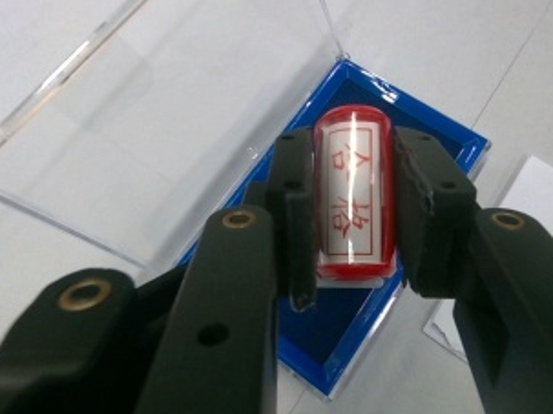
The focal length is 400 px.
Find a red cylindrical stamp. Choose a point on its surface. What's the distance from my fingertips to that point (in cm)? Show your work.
Where the fingertips would meet: pixel (342, 181), depth ≈ 10.8 cm
Red cylindrical stamp: pixel (353, 130), depth ≈ 10.5 cm
Ahead = object depth − fingertip depth = 10.5 − 10.8 = -0.3 cm
Right of the fingertips ≈ 0.3 cm
Down from the fingertips ≈ -1.4 cm
Total distance = √(ahead² + right² + down²) = √((-0.3)² + 0.3² + (-1.4)²) = 1.5 cm
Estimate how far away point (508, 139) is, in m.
0.201
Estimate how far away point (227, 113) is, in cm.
20.8
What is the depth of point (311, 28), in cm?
21.7
